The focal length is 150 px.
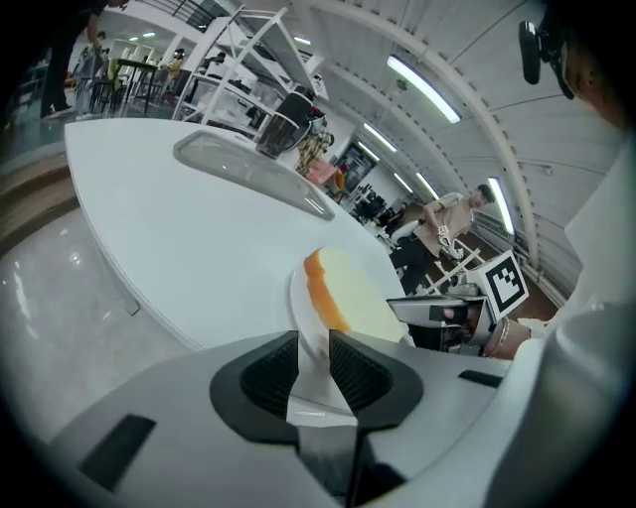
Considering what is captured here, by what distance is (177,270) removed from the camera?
86 mm

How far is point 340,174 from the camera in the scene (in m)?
2.582

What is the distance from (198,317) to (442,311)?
0.241 metres

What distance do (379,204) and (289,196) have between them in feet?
16.550

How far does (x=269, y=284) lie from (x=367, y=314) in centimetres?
9.7

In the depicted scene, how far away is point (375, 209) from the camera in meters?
4.684

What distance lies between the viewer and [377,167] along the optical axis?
4.643 meters

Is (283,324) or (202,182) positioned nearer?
(283,324)

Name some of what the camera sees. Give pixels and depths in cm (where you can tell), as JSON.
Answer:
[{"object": "bread", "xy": [348, 299], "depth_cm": 13.5}, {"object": "plate", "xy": [299, 299]}]

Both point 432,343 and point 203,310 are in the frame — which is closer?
point 203,310

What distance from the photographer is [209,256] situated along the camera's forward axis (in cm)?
11.2

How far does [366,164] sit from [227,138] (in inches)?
218.65

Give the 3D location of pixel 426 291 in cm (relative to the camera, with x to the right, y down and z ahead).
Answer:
(265.0, 87.7, 310.4)

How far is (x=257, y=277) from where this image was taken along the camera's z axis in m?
0.133

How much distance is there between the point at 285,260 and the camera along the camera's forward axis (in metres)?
0.174

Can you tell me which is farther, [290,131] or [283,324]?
[290,131]

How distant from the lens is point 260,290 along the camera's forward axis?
125 millimetres

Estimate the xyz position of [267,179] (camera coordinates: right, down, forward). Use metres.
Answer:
(-0.108, -0.168, 0.304)
